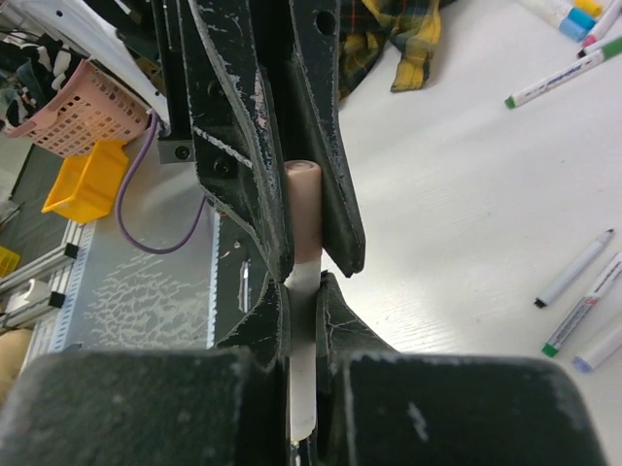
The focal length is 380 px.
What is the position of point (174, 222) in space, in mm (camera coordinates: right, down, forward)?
(-229, -19, 636)

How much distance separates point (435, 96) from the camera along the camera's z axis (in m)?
0.47

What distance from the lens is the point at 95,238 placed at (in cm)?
76.0

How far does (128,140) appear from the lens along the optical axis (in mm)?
852

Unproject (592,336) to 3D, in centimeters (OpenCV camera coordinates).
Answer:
(21.3, 7.7, 28.5)

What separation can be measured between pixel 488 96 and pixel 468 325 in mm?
261

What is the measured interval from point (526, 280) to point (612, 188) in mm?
107

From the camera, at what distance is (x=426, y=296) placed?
36.5 centimetres

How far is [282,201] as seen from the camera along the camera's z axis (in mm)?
101

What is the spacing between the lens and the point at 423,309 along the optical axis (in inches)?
14.22

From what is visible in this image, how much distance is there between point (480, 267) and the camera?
350 millimetres

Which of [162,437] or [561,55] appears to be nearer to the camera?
[162,437]

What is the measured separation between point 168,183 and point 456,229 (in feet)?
1.75

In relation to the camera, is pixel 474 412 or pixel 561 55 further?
pixel 561 55

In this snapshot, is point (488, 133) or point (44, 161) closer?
point (488, 133)

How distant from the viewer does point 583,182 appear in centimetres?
33.5

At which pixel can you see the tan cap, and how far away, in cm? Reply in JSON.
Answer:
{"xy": [302, 209], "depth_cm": 10.8}

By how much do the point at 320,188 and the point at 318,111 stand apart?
24 mm

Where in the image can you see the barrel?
(302, 369)
